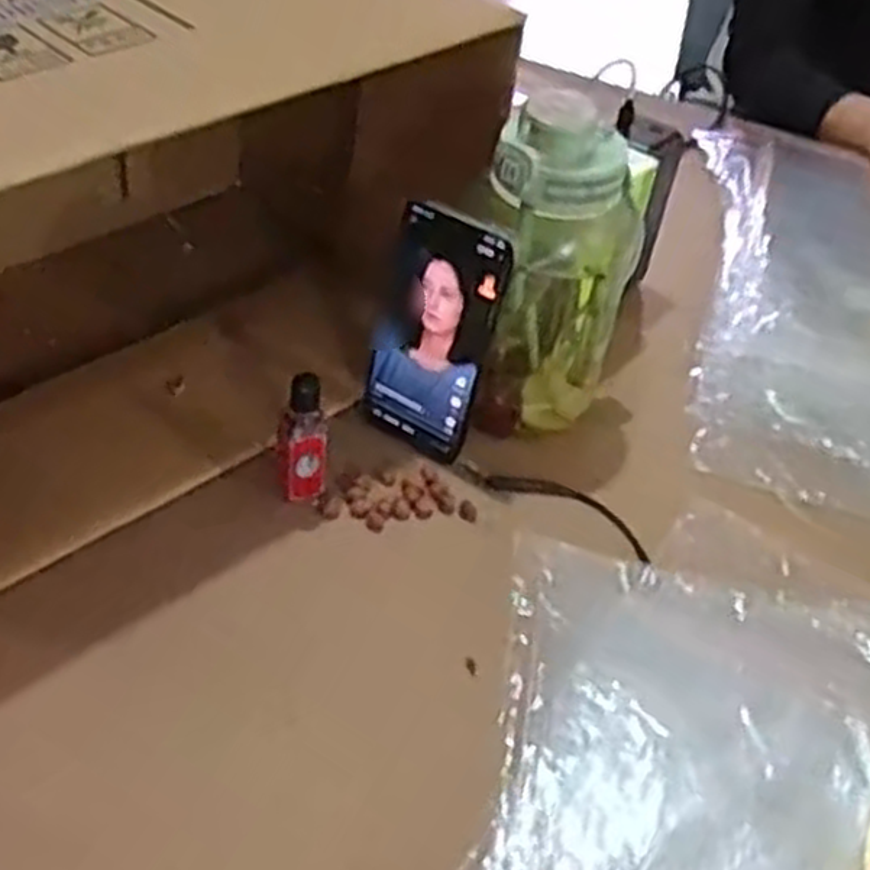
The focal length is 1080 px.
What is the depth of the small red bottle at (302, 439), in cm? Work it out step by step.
Edges: (302, 372), (302, 503)
Physical size ≈ 7.7 cm
Apparent size = 503 - 372 = 131 px
Depth = focal length · physical size / apparent size = 1080 · 7.7 / 131 = 63.5 cm
